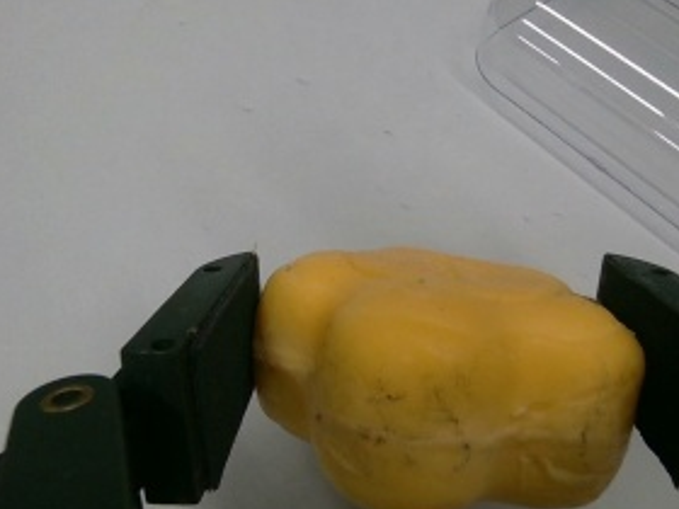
[request] Which one is closer to the lens, pixel column 597, row 471 or pixel column 658, row 493, in this image?
[reply] Pixel column 597, row 471
[request] Given 0.08 m, is pixel column 355, row 144 nearer the camera than that? (Y/N)
[reply] N
[request] Tell me if pixel column 137, row 275 is beyond 0.087 m from the camera. (Y/N)
[reply] Y
[request] Checking: how far is pixel column 563, row 258 from my camera right now? Use m.
[reply] Approximately 0.15 m
[request] Tell me the distance from the viewpoint to pixel column 546, row 335. Use m.
[reply] Approximately 0.07 m
[request] Checking: how far is pixel column 238, row 100 from my camera right now? Use m.
[reply] Approximately 0.18 m
[request] Measure how far pixel column 137, row 275 and pixel column 238, row 100 are from each other. Use m.
[reply] Approximately 0.07 m
[request] Estimate the true distance between pixel column 546, row 335 and pixel column 597, row 471. Use m.
[reply] Approximately 0.02 m
